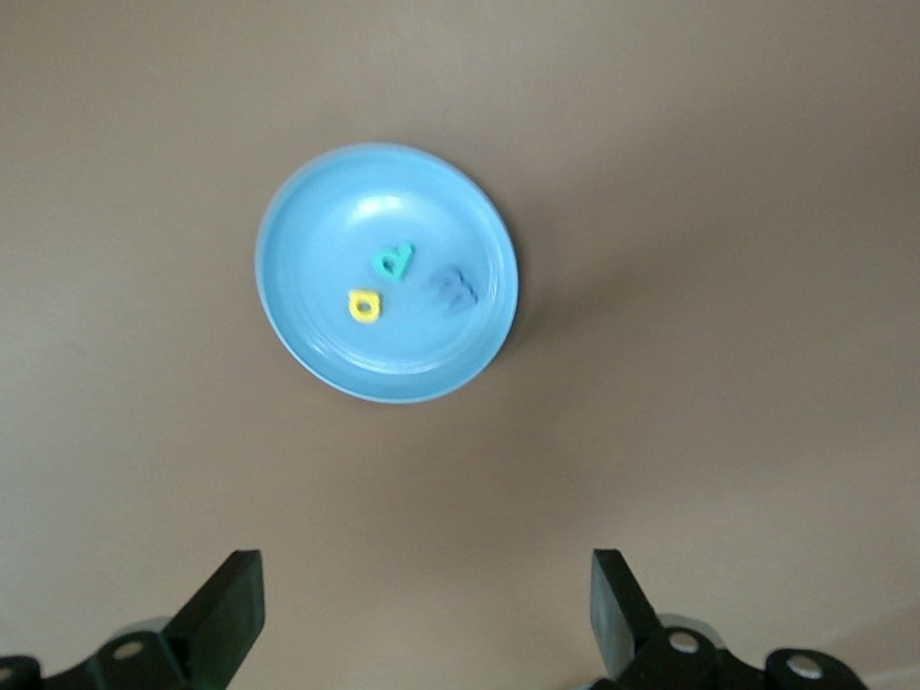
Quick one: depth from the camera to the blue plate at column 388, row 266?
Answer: It's roughly 43.4 centimeters from the lens.
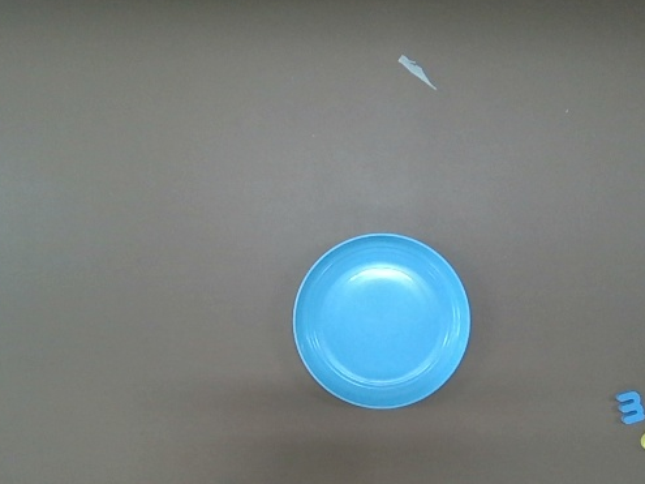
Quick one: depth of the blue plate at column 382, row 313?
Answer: It's roughly 58.3 centimeters from the lens.
